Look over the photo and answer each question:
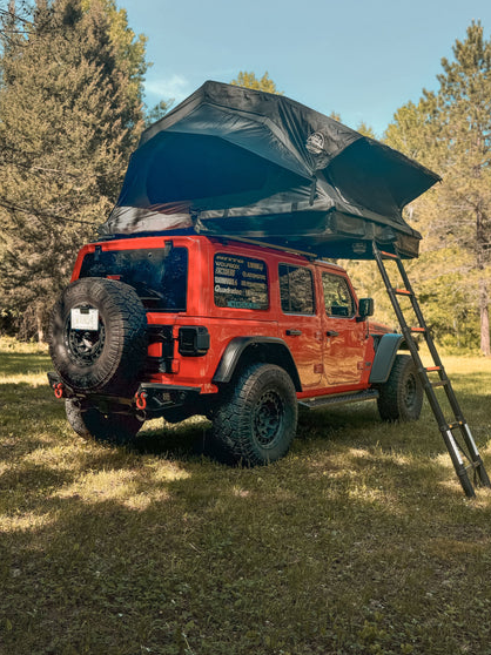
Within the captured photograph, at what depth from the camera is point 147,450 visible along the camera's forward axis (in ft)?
20.0

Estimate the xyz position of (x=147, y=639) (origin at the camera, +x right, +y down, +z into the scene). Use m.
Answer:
(-0.43, 1.37, 2.71)

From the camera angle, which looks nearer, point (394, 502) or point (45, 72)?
point (394, 502)

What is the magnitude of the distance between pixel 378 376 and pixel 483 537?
11.9 feet

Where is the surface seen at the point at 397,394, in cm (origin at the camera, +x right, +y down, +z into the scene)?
(193, 85, 770)

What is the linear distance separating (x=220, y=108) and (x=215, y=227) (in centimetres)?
106

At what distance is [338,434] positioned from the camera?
7.05m

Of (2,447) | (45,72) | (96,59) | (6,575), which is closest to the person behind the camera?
(6,575)

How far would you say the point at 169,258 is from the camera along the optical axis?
531cm

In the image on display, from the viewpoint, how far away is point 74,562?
135 inches

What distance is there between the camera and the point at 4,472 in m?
5.08

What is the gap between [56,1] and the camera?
7881mm

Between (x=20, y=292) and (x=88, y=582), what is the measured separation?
1996 centimetres

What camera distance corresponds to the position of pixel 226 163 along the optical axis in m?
5.56

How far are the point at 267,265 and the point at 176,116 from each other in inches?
64.9

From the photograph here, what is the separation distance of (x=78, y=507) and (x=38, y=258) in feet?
60.7

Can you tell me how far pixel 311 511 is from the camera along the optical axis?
171 inches

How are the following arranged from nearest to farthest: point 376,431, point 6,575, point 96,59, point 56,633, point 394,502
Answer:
point 56,633 < point 6,575 < point 394,502 < point 376,431 < point 96,59

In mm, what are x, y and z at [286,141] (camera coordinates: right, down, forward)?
(345, -1586, 5098)

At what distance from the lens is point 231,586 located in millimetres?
3218

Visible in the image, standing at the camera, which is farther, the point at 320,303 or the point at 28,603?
the point at 320,303

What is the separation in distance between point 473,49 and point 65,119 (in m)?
18.0

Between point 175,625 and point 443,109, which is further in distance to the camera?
point 443,109
